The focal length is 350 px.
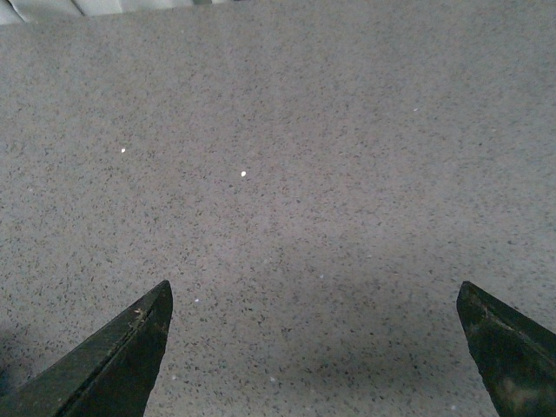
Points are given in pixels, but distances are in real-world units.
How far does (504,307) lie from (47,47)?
21.63 inches

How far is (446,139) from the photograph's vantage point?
1.034 feet

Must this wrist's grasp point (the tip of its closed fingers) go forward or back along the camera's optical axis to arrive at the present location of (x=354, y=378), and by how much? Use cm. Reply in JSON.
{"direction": "forward", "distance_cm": 13.5}

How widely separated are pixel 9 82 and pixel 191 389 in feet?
1.387

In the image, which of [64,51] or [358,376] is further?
[64,51]

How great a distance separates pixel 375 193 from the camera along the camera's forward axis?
29.8 cm

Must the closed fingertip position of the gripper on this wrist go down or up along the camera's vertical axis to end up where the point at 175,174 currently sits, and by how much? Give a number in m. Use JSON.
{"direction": "up", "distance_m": 0.059}

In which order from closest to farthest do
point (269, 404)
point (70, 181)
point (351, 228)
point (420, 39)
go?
point (269, 404)
point (351, 228)
point (70, 181)
point (420, 39)

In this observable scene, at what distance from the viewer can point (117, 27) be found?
44.0cm

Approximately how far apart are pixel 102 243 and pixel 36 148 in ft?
0.495

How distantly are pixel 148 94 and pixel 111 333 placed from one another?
35.9cm

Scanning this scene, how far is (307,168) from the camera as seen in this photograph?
0.316 meters

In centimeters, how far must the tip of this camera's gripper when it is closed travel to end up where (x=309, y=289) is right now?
17.0

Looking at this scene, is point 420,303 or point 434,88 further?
point 434,88

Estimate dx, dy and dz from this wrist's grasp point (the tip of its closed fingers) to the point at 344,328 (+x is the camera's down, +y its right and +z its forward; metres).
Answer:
(0.062, 0.040, 0.150)

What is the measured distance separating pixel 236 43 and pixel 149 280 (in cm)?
28.8

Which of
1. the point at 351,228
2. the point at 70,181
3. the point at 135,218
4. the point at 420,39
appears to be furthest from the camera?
the point at 420,39

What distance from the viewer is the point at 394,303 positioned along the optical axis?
255 mm

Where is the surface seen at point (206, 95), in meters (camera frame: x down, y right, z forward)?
(-0.126, -0.077, 0.370)

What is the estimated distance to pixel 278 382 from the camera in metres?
0.239

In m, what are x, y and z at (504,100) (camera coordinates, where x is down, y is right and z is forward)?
(-0.108, 0.217, 0.329)

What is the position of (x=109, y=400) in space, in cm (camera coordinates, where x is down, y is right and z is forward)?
(3.8, -3.4, 7.0)

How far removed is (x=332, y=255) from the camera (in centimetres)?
27.6

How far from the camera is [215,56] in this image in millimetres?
398

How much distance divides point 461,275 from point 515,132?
0.499 ft

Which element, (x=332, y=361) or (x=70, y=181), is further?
(x=70, y=181)

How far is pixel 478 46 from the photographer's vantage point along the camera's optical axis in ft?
1.192
